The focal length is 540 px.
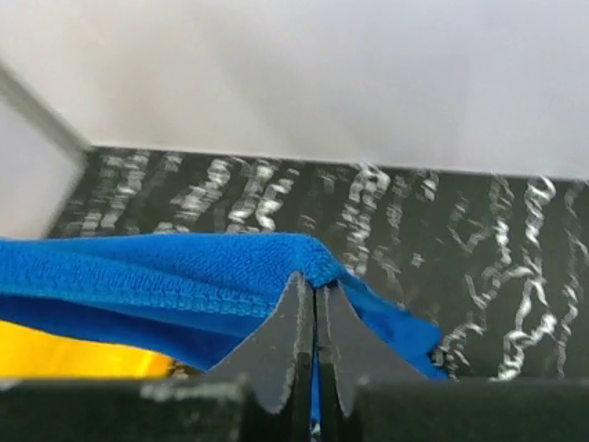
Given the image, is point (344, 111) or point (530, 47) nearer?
point (530, 47)

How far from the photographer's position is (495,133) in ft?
1.984

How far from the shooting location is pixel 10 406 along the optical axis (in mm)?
34

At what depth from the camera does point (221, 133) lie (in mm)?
792

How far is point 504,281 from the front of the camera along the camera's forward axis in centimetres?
59.5

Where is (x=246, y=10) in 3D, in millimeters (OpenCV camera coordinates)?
(-50, -218, 558)

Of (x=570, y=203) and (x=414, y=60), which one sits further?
(x=570, y=203)

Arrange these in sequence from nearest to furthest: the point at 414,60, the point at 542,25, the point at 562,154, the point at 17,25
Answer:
the point at 542,25
the point at 414,60
the point at 562,154
the point at 17,25

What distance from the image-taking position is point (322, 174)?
757 millimetres

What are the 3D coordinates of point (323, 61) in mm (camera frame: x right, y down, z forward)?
(32, -175, 591)

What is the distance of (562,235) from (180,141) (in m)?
0.564

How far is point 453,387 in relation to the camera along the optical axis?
0.110ft

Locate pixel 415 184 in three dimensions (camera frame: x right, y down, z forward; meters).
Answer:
(0.158, -0.048, 0.698)

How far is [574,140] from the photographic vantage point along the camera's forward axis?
1.881ft

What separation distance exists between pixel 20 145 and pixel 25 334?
29.9 cm

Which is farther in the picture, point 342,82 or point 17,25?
point 17,25

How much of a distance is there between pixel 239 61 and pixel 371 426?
25.10 inches

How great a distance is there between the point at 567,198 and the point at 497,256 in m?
0.111

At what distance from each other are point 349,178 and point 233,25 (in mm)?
260

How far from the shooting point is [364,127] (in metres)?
0.675

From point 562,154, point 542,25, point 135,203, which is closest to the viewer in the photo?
point 542,25

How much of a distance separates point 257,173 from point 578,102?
1.438 feet

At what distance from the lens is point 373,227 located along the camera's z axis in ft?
2.256
